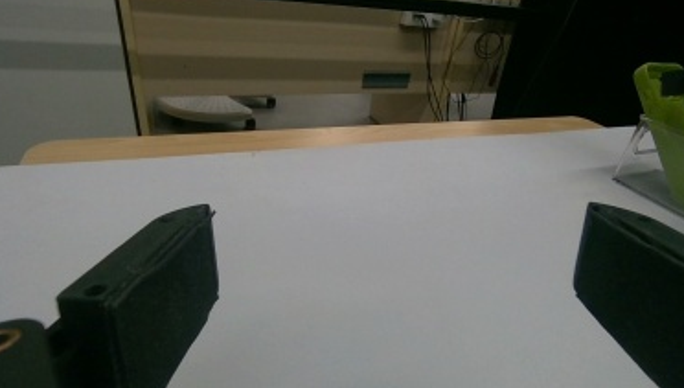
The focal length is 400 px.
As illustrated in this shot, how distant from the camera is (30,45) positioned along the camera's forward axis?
1.10 meters

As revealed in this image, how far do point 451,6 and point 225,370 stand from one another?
1.24 metres

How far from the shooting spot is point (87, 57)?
116.3 centimetres

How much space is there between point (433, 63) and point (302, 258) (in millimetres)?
1518

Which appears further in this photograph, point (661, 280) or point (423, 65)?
point (423, 65)

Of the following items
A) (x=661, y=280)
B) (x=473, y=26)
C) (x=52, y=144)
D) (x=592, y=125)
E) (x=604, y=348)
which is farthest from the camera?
(x=473, y=26)

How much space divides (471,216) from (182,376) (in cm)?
24.5

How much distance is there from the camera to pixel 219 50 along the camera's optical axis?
131.0cm

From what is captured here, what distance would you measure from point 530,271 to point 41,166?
388mm

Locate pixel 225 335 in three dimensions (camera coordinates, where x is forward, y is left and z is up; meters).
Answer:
(0.208, 0.061, -0.074)

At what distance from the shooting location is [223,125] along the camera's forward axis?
1924 millimetres

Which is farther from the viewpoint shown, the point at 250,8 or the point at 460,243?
the point at 250,8

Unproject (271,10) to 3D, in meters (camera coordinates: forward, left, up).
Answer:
(1.294, 0.228, 0.594)

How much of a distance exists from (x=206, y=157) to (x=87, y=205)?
11.0 centimetres

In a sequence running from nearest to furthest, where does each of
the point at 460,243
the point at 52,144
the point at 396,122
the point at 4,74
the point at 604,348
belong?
the point at 604,348
the point at 460,243
the point at 52,144
the point at 4,74
the point at 396,122

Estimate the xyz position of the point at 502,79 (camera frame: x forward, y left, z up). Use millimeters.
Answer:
(1546, -631, 447)

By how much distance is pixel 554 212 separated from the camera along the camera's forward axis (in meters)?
0.35

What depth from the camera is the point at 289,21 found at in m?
1.33

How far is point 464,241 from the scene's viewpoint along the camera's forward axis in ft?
0.99

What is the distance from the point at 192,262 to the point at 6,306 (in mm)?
196

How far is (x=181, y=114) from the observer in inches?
70.93

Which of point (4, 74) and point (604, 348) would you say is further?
point (4, 74)

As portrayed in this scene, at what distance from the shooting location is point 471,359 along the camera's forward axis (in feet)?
0.69
